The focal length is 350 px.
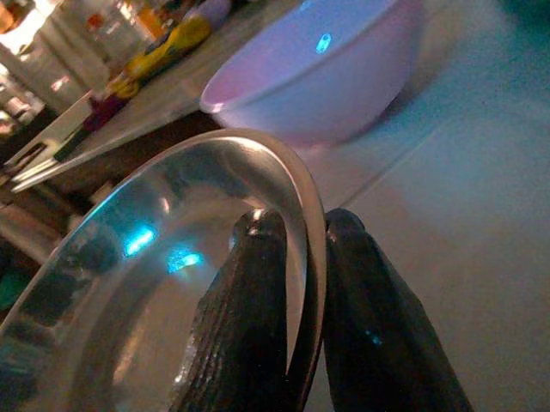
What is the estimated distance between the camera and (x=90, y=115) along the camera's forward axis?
0.94m

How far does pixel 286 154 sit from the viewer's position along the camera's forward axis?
0.385ft

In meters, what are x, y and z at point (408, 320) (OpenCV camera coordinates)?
(0.024, 0.021, 0.061)

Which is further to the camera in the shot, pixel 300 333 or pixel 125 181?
pixel 125 181

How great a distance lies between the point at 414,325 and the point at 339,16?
237 mm

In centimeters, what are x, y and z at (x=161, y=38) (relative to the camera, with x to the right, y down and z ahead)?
(-30.2, -43.3, 93.2)

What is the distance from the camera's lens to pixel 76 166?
0.91 metres

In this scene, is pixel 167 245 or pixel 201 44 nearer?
pixel 167 245

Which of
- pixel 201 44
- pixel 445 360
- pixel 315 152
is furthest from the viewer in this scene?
pixel 201 44

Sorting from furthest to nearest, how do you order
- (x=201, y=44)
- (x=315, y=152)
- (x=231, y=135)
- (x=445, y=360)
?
(x=201, y=44) > (x=315, y=152) > (x=231, y=135) > (x=445, y=360)

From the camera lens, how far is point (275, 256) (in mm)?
74

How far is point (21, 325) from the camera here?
16.0 cm

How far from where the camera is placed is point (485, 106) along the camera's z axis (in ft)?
0.53

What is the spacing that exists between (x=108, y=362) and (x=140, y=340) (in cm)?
1.7

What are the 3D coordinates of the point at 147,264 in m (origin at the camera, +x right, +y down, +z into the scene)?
(-0.066, 0.034, 0.181)

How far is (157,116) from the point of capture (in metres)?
0.62

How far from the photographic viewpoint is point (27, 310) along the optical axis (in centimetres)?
16.3

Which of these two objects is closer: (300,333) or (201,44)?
(300,333)

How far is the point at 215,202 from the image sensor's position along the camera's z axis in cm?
17.0

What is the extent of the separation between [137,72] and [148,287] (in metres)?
0.93

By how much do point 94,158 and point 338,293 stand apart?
0.90 metres

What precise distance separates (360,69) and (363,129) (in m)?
0.04

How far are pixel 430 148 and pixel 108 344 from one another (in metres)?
0.18
